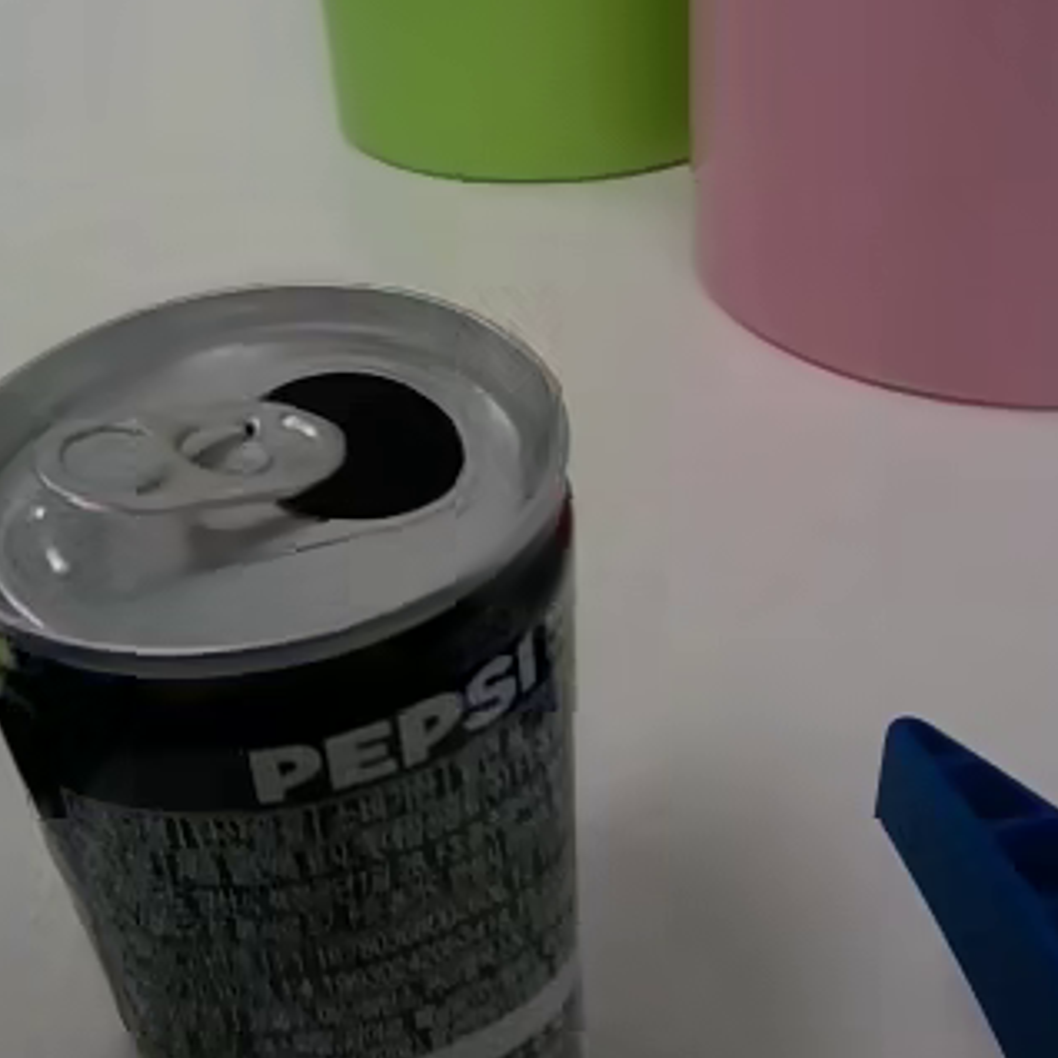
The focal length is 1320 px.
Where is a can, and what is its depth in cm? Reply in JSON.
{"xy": [287, 670], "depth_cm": 8.9}
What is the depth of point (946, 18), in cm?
24.4
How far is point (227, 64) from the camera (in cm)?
52.5
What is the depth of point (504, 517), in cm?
9.8
